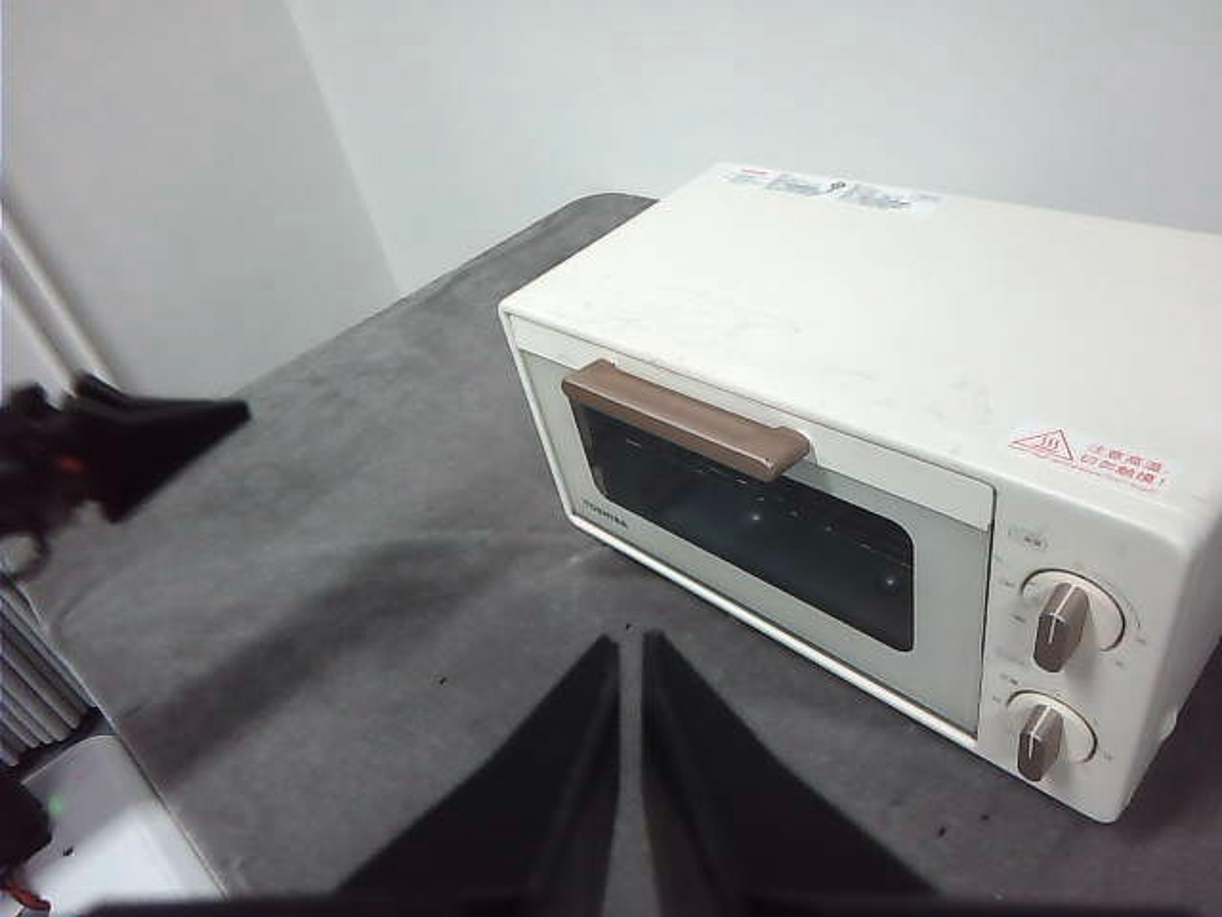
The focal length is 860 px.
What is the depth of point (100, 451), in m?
0.448
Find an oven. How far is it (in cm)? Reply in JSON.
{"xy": [858, 447], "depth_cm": 35.4}
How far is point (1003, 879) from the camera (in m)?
0.396
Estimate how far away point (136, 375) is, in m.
1.483
